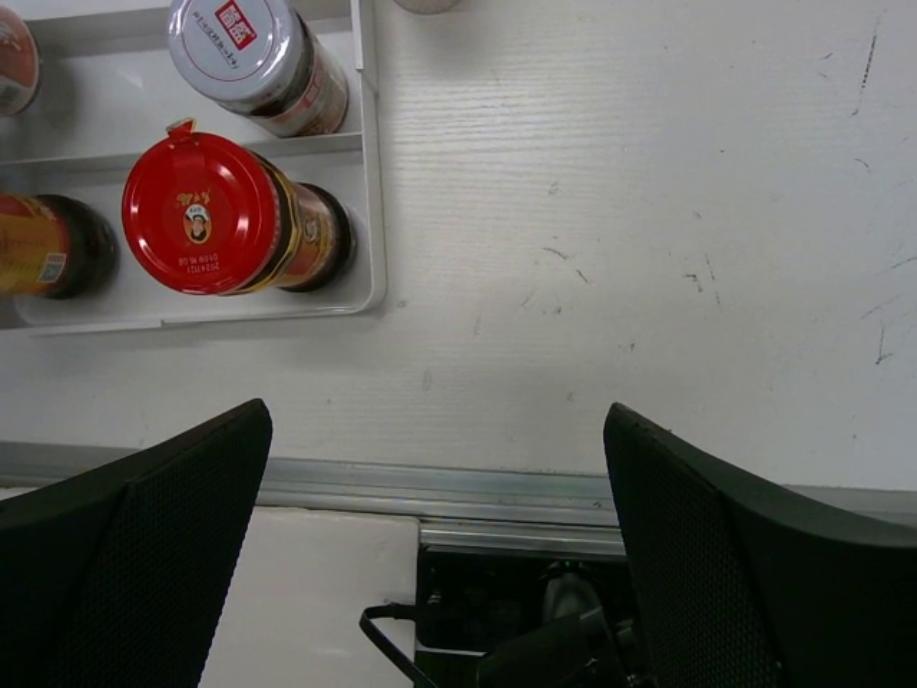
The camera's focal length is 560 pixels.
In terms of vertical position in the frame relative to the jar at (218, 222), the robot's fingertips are further down.
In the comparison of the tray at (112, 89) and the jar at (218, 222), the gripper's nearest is the jar.
